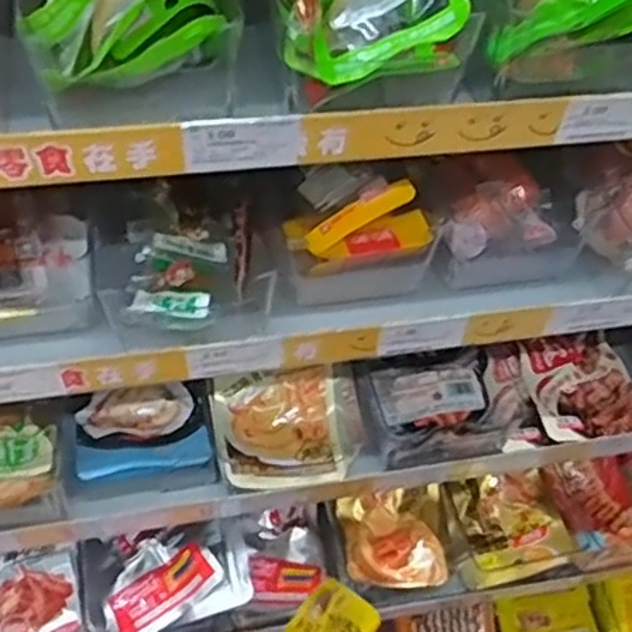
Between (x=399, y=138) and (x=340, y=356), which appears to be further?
(x=340, y=356)

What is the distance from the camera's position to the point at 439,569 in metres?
0.63

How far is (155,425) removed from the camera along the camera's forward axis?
55.8 cm

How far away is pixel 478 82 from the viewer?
42.5cm

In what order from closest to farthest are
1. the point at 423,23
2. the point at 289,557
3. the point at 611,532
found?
the point at 423,23, the point at 289,557, the point at 611,532

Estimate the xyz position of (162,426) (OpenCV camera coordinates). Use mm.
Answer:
(-103, 74, 559)

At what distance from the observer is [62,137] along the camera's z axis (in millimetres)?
378

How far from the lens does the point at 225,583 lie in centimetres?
56.5

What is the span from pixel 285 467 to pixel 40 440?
0.16m

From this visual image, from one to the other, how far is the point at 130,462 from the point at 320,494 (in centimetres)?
12.6

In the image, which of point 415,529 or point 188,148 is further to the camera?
point 415,529

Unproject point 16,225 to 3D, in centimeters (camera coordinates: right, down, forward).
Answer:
(-17.3, -5.2, 48.7)

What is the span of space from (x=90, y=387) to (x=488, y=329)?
23.0 cm

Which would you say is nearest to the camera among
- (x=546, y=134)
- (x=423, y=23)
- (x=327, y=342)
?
(x=423, y=23)

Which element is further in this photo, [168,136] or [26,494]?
[26,494]

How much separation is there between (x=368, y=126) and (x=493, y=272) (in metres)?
0.15

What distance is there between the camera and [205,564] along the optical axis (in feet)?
1.86

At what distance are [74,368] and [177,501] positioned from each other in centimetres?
13.3

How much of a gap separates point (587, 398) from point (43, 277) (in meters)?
0.38

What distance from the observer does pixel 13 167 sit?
0.38 metres

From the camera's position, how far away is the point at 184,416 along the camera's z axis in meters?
0.57

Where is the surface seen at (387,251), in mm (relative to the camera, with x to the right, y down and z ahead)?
(41, -37, 478)

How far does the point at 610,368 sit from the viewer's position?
24.55 inches
